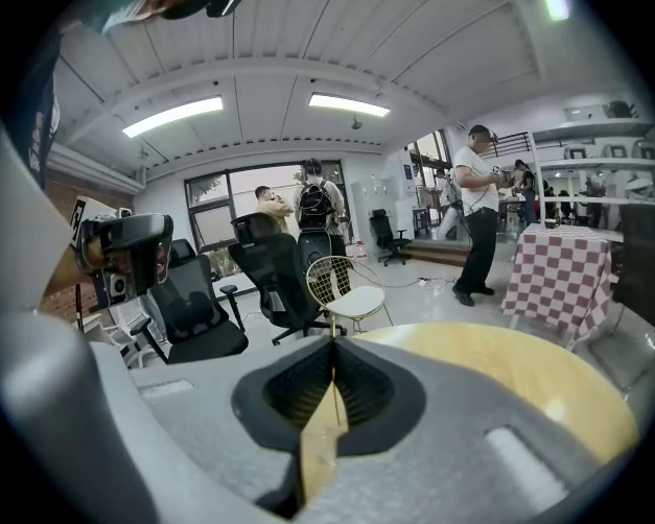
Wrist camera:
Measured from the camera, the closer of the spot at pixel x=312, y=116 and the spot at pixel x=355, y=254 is the spot at pixel x=312, y=116.
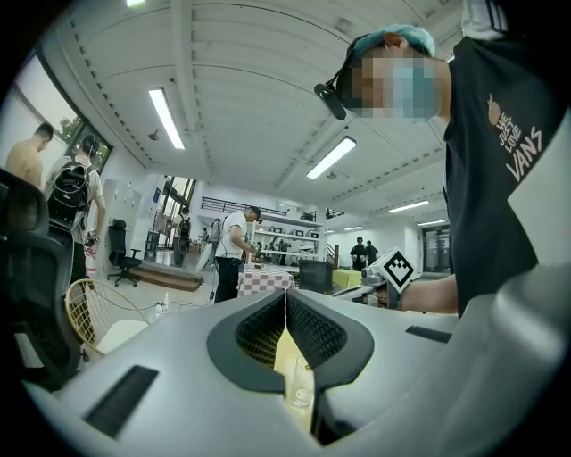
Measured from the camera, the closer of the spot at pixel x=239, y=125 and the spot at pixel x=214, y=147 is the spot at pixel x=239, y=125.
